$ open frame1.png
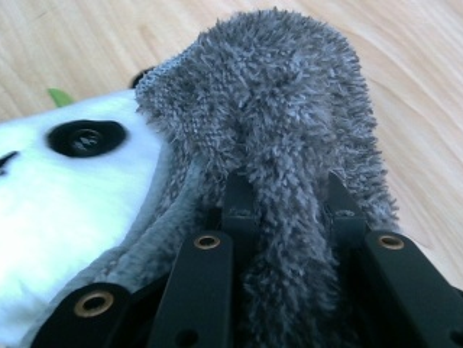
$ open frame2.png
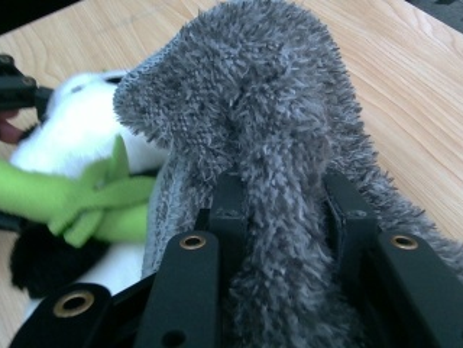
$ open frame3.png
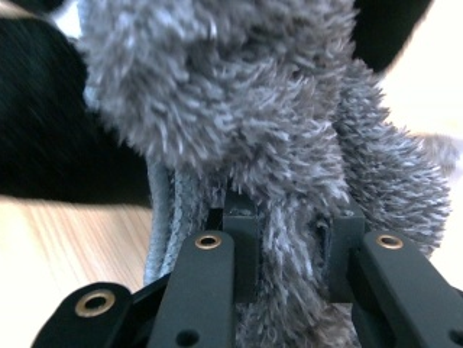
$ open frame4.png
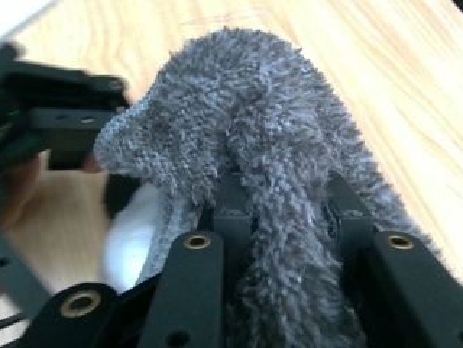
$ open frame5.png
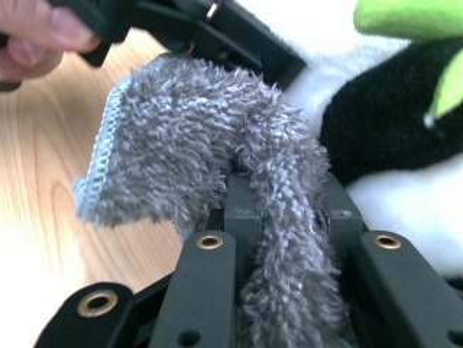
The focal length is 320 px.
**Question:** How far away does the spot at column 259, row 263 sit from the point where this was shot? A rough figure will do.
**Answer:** The camera's distance to the spot at column 259, row 263 comes out to 8 cm.

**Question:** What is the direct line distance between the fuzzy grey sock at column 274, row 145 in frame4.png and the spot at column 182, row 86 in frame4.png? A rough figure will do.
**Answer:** Straight-line distance, the fuzzy grey sock at column 274, row 145 in frame4.png to the spot at column 182, row 86 in frame4.png: 3 cm.

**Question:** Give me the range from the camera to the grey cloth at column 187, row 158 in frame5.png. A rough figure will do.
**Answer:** Along the camera's viewing axis, the grey cloth at column 187, row 158 in frame5.png is 10 cm out.

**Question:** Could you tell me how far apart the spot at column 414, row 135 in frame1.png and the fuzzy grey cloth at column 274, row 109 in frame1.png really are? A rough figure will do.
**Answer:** The straight-line distance between the spot at column 414, row 135 in frame1.png and the fuzzy grey cloth at column 274, row 109 in frame1.png is 14 cm.

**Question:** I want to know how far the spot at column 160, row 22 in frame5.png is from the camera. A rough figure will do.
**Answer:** Seen from the camera, the spot at column 160, row 22 in frame5.png lies at a depth of 12 cm.

